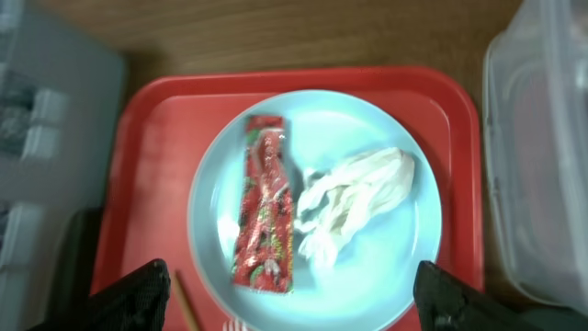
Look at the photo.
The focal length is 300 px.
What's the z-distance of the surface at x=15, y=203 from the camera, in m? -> around 0.220 m
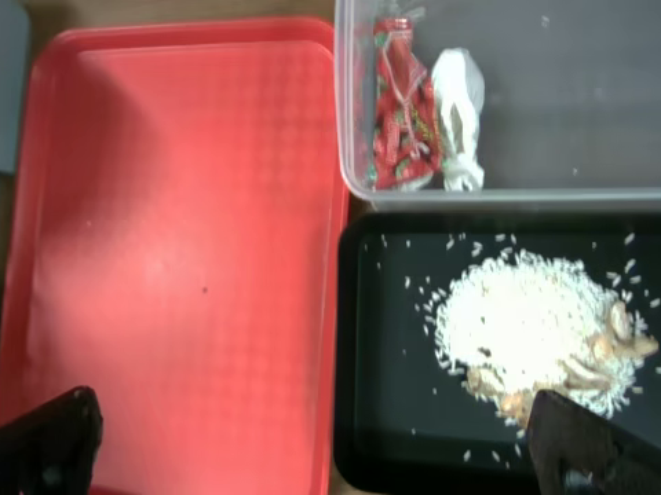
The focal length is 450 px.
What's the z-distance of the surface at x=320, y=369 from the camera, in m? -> around 0.340 m
